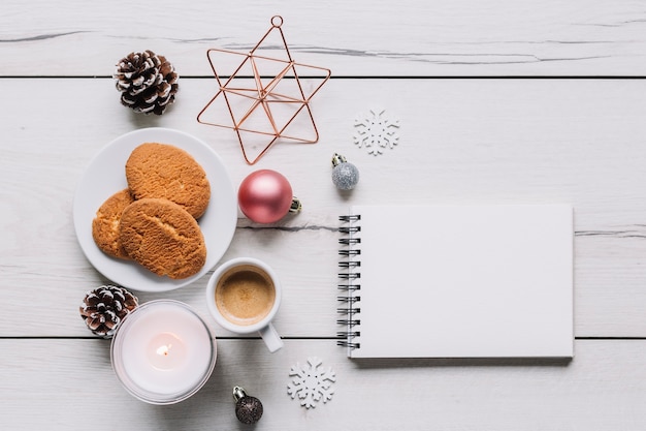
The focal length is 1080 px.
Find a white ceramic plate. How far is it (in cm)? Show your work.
Location: (115, 181)
Opposite edges: (73, 214), (234, 197)
Size in pixels = sqrt((234 - 73)**2 + (214 - 197)**2) = 162 px
Physical size ~ 14.6 cm
Distance from the camera = focal length * physical size / size in pixels = 1080 * 14.6 / 162 = 97.3 cm
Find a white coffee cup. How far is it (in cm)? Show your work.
Location: (246, 299)
Opposite edges: (225, 262), (277, 349)
Size in pixels = sqrt((277 - 225)**2 + (349 - 262)**2) = 101 px
Physical size ~ 9.1 cm
Distance from the camera = focal length * physical size / size in pixels = 1080 * 9.1 / 101 = 97.3 cm
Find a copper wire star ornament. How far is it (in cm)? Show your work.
Location: (264, 96)
Opposite edges: (240, 148), (282, 19)
Size in pixels = sqrt((282 - 240)**2 + (148 - 19)**2) = 136 px
Physical size ~ 12.6 cm
Distance from the camera = focal length * physical size / size in pixels = 1080 * 12.6 / 136 = 100.1 cm
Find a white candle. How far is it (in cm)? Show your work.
Location: (163, 351)
Opposite edges: (148, 401), (179, 302)
Size in pixels = sqrt((179 - 148)**2 + (401 - 302)**2) = 104 px
Physical size ~ 9.2 cm
Distance from the camera = focal length * physical size / size in pixels = 1080 * 9.2 / 104 = 95.5 cm
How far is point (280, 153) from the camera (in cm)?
100.2
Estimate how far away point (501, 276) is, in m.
0.988
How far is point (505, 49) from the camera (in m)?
1.005
